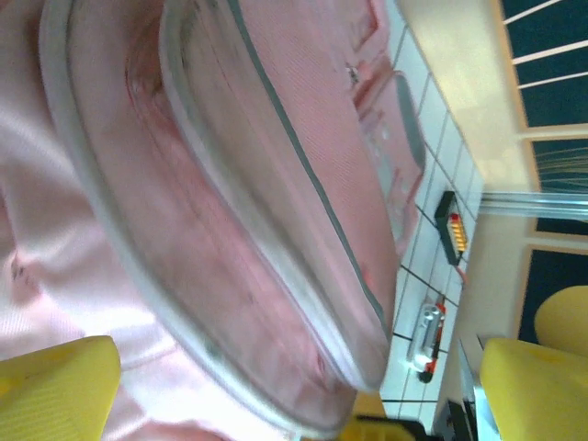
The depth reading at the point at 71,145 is 11 centimeters.
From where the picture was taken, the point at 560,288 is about 75 centimeters away.
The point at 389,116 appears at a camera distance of 33 centimeters.
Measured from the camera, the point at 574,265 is 75 centimeters away.
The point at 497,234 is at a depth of 86 centimeters.
